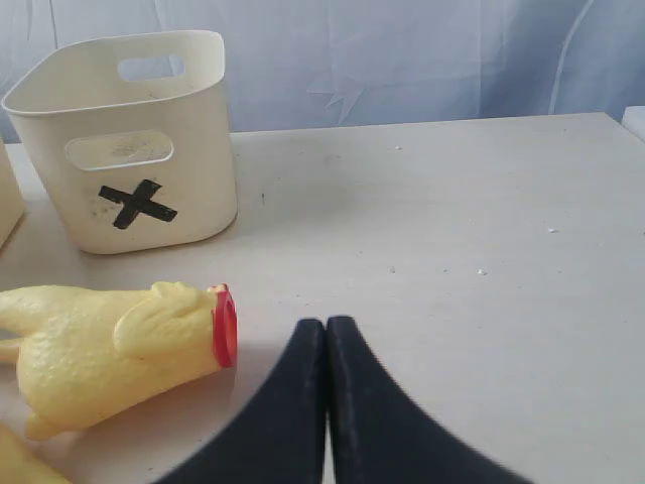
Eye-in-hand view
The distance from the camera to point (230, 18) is 28.5 in.
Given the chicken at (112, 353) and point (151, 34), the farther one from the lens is point (151, 34).
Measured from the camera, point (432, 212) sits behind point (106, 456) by 7.9 in.
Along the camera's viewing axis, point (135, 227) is 17.1 in out.
